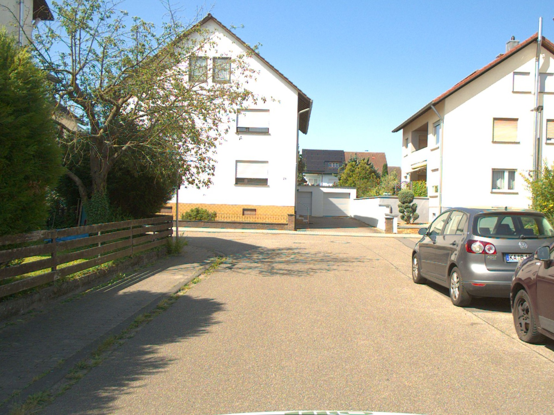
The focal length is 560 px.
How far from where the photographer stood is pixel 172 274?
12080mm

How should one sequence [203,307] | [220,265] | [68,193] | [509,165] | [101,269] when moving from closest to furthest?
1. [203,307]
2. [101,269]
3. [220,265]
4. [68,193]
5. [509,165]

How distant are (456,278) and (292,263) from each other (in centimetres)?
601

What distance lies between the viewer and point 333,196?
51103 mm

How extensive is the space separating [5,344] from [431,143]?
104 feet

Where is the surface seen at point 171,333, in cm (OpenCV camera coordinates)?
(-126, 145, 680)

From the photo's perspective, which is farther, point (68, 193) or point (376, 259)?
point (68, 193)

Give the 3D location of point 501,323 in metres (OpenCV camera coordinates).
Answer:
(3.06, 1.51, 7.51)

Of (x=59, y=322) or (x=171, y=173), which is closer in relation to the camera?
(x=59, y=322)

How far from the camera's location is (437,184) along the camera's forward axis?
32.8 meters

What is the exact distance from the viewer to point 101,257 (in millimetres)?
12146

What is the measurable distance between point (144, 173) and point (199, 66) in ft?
19.5

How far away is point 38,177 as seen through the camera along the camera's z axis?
23.7 feet

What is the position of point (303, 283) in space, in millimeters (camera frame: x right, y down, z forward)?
(529, 1417, 10919)

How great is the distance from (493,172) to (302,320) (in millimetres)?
27522

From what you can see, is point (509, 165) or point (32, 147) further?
point (509, 165)

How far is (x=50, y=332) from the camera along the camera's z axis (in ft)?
21.9

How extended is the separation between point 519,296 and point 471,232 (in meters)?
1.92

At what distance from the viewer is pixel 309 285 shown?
10.7 meters

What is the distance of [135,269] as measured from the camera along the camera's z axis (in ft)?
41.7

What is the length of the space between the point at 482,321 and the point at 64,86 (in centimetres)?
1116

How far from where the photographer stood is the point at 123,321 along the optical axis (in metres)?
7.29

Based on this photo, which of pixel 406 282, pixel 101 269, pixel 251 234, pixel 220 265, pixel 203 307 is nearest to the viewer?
pixel 203 307
